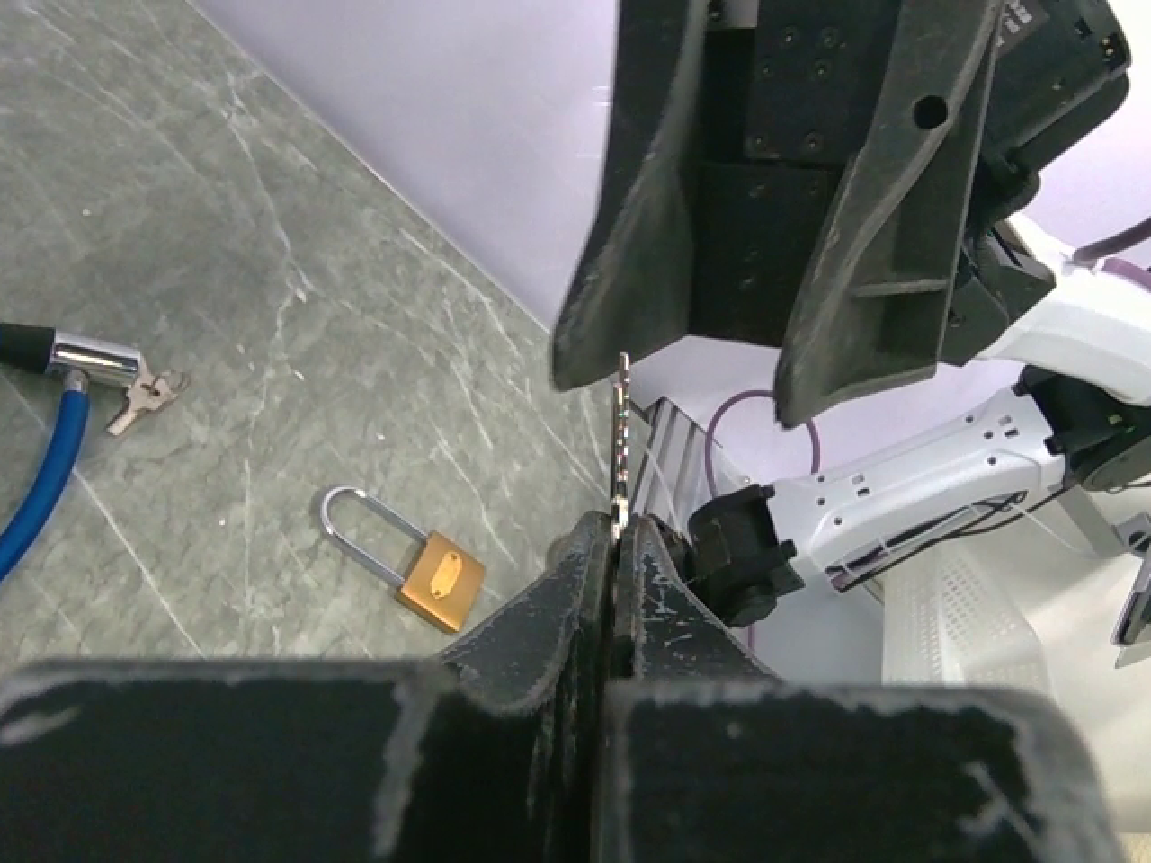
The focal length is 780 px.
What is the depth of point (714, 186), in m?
0.217
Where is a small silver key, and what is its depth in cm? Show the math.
Position in the image: (155, 391)
Endpoints: (109, 432), (171, 370)
Size in pixels = √((171 − 109)² + (432 − 370)²) = 88 px
Actual size ≈ 5.1 cm
Depth = focal length × actual size ÷ size in pixels = 780 × 5.1 ÷ 88 = 45.2 cm
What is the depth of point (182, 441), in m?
0.439
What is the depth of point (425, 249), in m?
0.707
